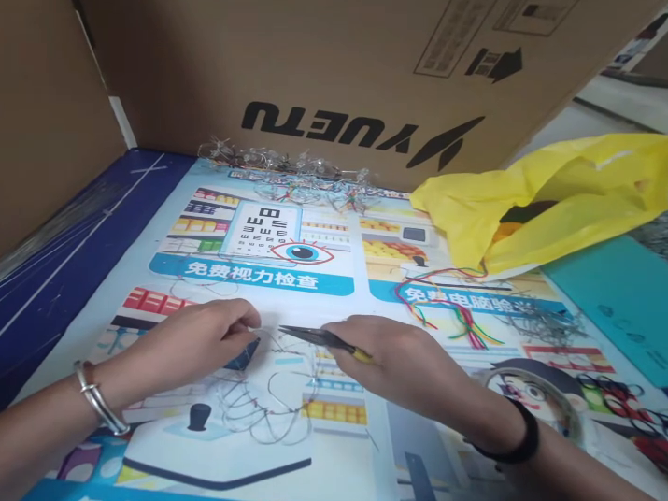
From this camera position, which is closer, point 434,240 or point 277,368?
point 277,368

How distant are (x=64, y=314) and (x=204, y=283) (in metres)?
0.145

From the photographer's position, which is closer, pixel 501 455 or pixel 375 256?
pixel 501 455

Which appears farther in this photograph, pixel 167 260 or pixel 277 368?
pixel 167 260

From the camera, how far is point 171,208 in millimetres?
408

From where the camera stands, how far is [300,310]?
32.5 centimetres

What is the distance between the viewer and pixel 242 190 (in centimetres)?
48.6

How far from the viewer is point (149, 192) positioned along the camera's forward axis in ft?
1.413

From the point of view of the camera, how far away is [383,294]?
37.9 cm

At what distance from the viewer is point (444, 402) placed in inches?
8.27

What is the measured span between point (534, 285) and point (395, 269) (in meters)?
0.193

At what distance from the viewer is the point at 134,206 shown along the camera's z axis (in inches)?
15.57

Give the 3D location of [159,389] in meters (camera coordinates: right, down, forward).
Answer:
(-0.110, 0.119, 0.167)

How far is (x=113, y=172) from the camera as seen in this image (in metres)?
0.444

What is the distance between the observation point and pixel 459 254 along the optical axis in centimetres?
44.8

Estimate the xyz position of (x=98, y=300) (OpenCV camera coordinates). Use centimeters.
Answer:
(-24.7, 7.1, 26.6)

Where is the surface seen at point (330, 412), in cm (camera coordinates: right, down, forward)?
(-0.4, 18.5, 25.4)

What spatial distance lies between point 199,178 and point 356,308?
1.273 feet

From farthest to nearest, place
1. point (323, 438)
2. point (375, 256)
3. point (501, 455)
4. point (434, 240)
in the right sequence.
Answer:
1. point (434, 240)
2. point (375, 256)
3. point (323, 438)
4. point (501, 455)

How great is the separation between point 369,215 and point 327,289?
21.5 centimetres

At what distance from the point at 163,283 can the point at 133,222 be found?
0.151m

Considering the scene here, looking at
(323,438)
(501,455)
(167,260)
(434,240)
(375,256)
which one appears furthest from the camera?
(434,240)

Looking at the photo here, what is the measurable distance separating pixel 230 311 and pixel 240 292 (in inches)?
4.04
